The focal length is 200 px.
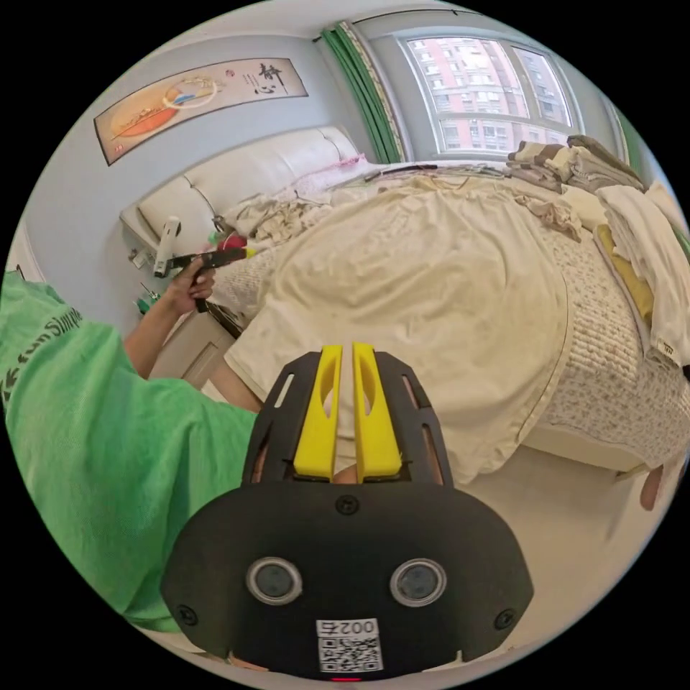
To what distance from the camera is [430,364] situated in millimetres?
253

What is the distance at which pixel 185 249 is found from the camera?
0.86m

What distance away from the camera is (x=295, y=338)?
1.339ft

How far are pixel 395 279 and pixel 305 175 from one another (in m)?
1.62

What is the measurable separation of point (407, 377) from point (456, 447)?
21.7 cm

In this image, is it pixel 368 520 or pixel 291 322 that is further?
pixel 291 322

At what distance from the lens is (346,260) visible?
16.06 inches

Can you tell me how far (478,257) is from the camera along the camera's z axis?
0.28 m

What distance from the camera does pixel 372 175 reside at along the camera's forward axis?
44.11 inches

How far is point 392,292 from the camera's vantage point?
0.34 meters

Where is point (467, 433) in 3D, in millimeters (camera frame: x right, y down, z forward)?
(164, 114, 232)

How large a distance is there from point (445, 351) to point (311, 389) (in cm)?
22.4

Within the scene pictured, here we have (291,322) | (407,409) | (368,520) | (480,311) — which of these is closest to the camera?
(368,520)

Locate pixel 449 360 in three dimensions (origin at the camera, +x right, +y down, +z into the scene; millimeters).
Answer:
(135, 14, 246)

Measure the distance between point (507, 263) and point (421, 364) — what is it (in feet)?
0.76

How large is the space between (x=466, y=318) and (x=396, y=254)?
0.640 feet

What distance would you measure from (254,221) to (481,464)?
1041 mm

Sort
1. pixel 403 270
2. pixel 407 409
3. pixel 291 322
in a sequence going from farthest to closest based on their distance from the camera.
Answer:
pixel 291 322 → pixel 403 270 → pixel 407 409

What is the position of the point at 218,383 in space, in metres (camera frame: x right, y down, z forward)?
(-0.283, 0.074, 0.386)

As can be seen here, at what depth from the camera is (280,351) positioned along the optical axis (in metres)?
0.40

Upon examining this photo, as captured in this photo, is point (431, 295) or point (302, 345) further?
point (302, 345)

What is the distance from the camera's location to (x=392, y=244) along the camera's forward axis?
15.76 inches

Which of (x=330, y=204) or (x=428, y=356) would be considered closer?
(x=428, y=356)
